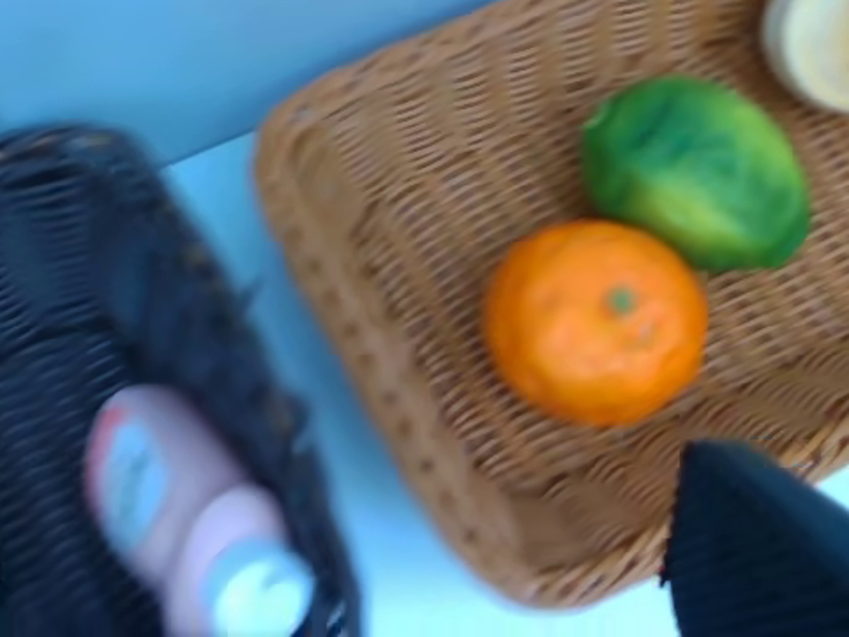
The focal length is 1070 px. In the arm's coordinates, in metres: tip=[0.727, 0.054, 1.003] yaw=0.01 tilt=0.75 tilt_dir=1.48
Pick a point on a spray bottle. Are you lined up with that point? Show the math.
Spray bottle: pixel (187, 514)
Going straight down, the gripper lands at: (248, 550)
Gap right in the picture ≈ -0.015 m
Gap up in the picture ≈ 0.010 m
Picture right, in the arm's axes = (cos(yaw), sin(yaw)) = (cos(0.01), sin(0.01)) = (1.000, 0.010)
Picture up, in the arm's axes = (-sin(yaw), cos(yaw)) = (-0.010, 1.000)
Move = gap right × picture right + gap up × picture up = -0.015 × (1.000, 0.010) + 0.010 × (-0.010, 1.000) = (-0.015, 0.010) m
Goal = tip + move = (0.727, 0.054) + (-0.015, 0.010) = (0.712, 0.064) m
Length of the move = √((-0.015)² + 0.010²) = 0.018 m
Lined up (within 0.02 m)? 0.018 < 0.02, so yes
